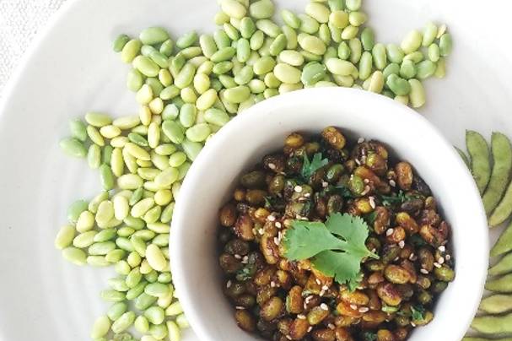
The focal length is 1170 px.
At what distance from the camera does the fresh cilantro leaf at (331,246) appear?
The distance from the camera to the fresh cilantro leaf at (331,246) is 45.4 cm.

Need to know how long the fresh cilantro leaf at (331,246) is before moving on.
Measured end to end, the fresh cilantro leaf at (331,246) is approximately 3.7 cm.

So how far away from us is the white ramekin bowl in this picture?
In camera coordinates, the white ramekin bowl has a depth of 47.6 cm.

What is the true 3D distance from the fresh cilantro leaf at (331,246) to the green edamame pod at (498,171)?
distance from the fresh cilantro leaf at (331,246) to the green edamame pod at (498,171) is roughly 9.5 cm

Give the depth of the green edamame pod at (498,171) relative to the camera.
Measured from the camera, the green edamame pod at (498,171) is 50.5 cm away.

